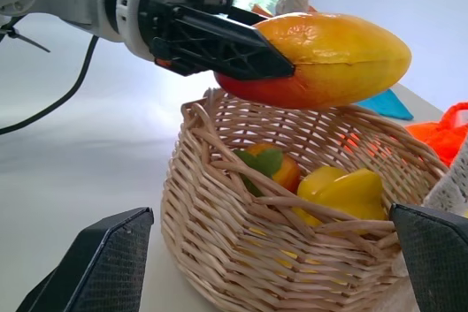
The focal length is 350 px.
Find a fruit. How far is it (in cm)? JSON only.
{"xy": [347, 58], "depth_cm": 18.8}
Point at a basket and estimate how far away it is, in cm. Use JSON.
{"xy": [290, 277], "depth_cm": 18.9}
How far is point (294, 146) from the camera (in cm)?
33.5
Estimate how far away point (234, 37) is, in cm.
18.6
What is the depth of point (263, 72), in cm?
19.2
